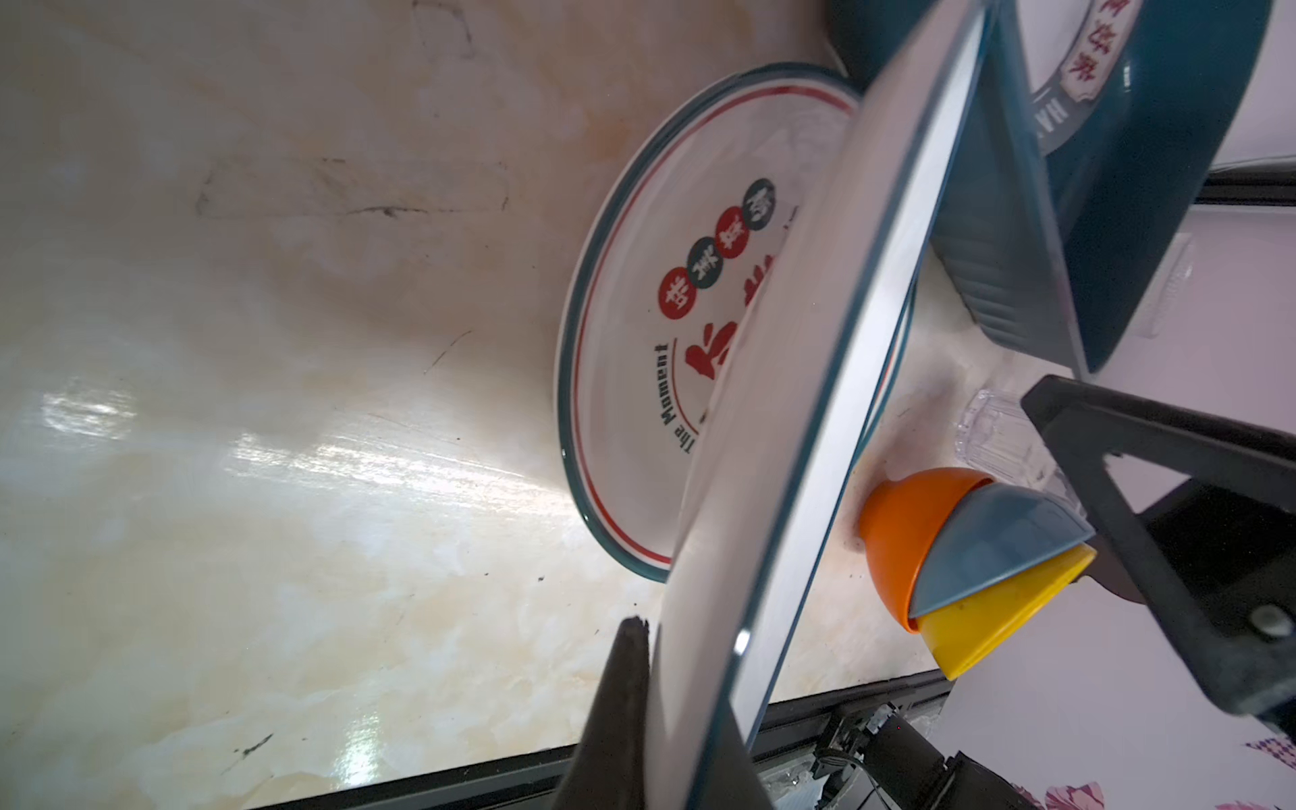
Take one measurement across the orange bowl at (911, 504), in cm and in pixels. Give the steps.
Physical size ≈ 8.9 cm
Opposite edges: (878, 593), (940, 468)
Apparent size = √((940 − 878)² + (593 − 468)²) = 140 px
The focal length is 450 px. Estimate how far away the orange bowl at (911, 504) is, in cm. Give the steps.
Depth = focal length × physical size / apparent size = 450 × 8.9 / 140 = 28.6 cm
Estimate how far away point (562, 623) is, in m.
0.199
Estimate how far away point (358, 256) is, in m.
0.118
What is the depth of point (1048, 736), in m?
0.617
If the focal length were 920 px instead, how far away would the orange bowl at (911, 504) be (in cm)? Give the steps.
Depth = focal length × physical size / apparent size = 920 × 8.9 / 140 = 58.5 cm
